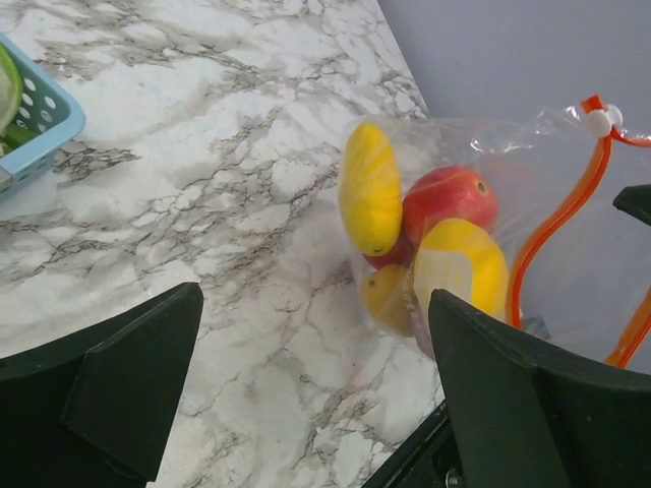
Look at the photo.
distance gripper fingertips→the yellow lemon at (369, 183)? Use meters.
about 0.21m

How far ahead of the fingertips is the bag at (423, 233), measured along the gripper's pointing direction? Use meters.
about 0.14m

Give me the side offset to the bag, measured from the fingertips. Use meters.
right 0.08m

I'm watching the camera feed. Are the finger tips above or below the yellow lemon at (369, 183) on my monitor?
below

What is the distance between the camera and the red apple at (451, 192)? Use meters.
about 0.33m

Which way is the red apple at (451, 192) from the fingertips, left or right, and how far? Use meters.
right 0.11m

